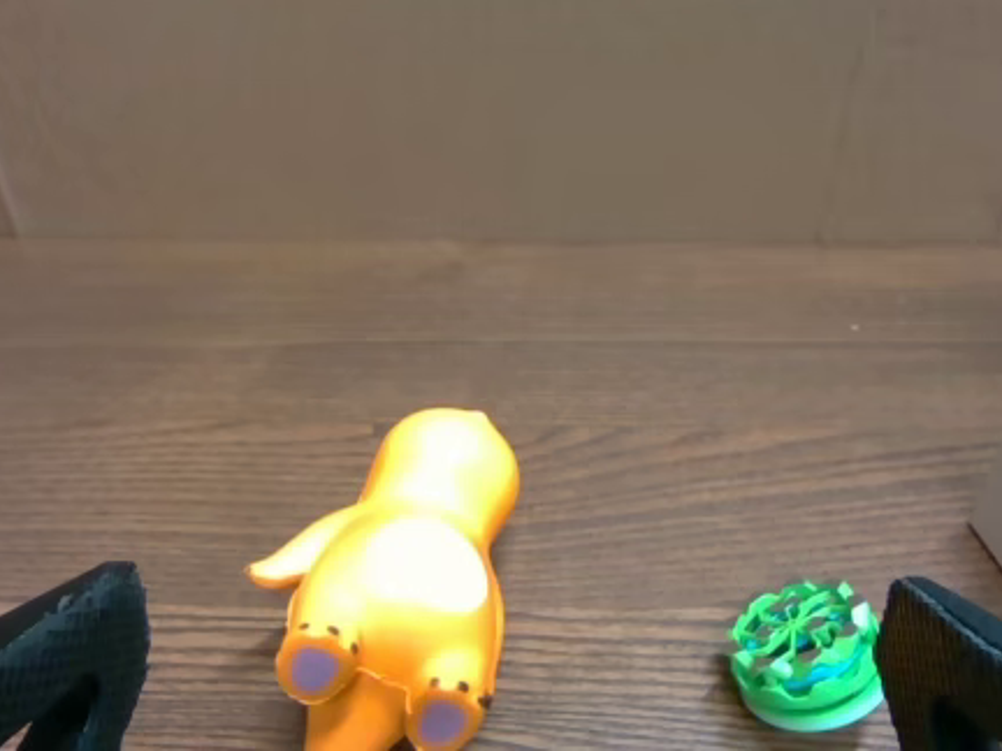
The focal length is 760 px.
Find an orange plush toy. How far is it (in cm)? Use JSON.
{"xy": [388, 657], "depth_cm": 20.9}
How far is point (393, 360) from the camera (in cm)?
45.6
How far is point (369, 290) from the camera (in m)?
0.533
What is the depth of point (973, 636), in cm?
7.7
